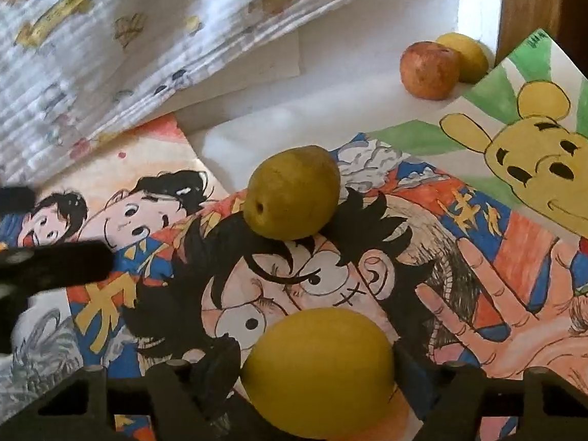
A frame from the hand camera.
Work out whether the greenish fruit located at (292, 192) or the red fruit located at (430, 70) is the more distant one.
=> That would be the red fruit.
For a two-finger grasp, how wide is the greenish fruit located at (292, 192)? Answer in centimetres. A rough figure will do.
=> Something like 6 cm.
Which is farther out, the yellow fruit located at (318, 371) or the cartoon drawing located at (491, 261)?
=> The cartoon drawing lies farther out.
